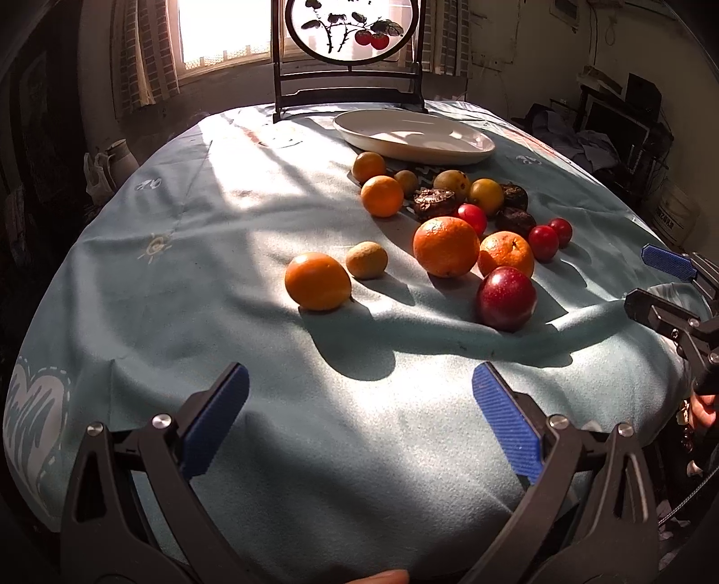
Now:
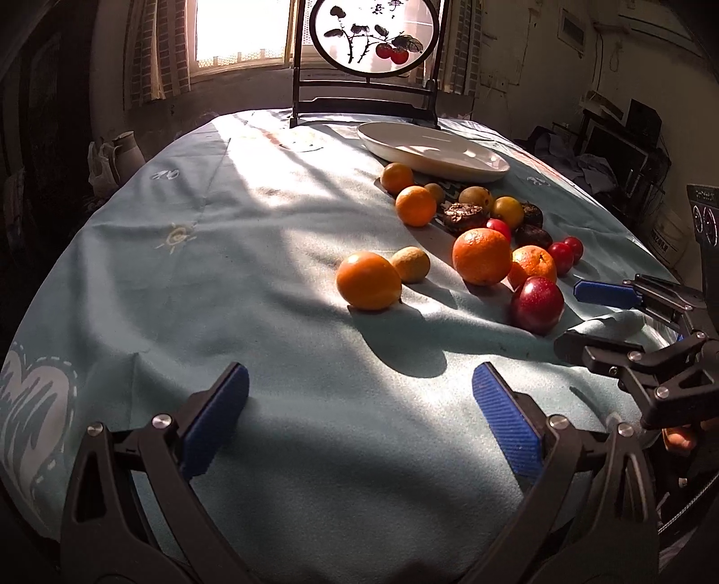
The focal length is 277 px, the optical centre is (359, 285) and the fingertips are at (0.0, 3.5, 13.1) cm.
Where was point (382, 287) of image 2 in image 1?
[329, 287]
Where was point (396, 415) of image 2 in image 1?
[329, 420]
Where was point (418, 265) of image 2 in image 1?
[373, 260]
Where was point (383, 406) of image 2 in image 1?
[319, 410]
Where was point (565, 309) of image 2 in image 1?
[538, 301]
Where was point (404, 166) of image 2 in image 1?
[375, 155]
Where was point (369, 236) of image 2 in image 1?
[332, 232]
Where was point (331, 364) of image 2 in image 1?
[277, 366]
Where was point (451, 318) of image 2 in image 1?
[403, 316]
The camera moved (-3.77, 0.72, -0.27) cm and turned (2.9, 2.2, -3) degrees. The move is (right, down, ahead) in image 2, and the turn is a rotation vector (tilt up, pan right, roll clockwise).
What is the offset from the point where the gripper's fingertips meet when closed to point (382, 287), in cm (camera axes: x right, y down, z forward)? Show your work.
Same point in image 1: (329, 287)
Lens distortion: small
With the camera's turn undone = (329, 287) rotated by (-2.9, -2.2, 3) degrees = (318, 299)
Parallax in x = 318 - 382 = -64 px
Pixels from centre = 318 - 359 = -41 px
Depth = (focal length * move right - pixels from centre * move ahead) / parallax = (277 * (-3.77) - (-41) * (-0.27)) / (-64) = (-1044.29 - 11.07) / (-64) = -1055.36 / (-64) = 16.5 cm
Right of the camera = (x - centre x) * depth / focal length = (382 - 359) * 16.5 / 277 = 1.4 cm
Down from the camera = (y - centre y) * depth / focal length = (287 - 285) * 16.5 / 277 = 0.1 cm
Offset = (right, down, depth) - fingertips = (1.4, 0.1, 16.5) - (0.0, 3.5, 13.1) = (1.4, -3.4, 3.4) cm
Between the fingers? no
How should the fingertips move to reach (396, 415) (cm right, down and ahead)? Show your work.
Same point in image 1: (329, 420)
Lens distortion: small
With the camera's turn undone = (329, 420) rotated by (-2.9, -2.2, 3) degrees = (310, 436)
Parallax in x = 310 - 396 = -86 px
Pixels from centre = 310 - 359 = -49 px
Depth = (focal length * move right - pixels from centre * move ahead) / parallax = (277 * (-3.77) - (-49) * (-0.27)) / (-86) = (-1044.29 - 13.23) / (-86) = -1057.52 / (-86) = 12.3 cm
Right of the camera ~ 1.8 cm
Down from the camera ~ 6.4 cm
Offset = (right, down, depth) - fingertips = (1.8, 6.4, 12.3) - (0.0, 3.5, 13.1) = (1.8, 2.9, -0.8) cm
Between the fingers? no
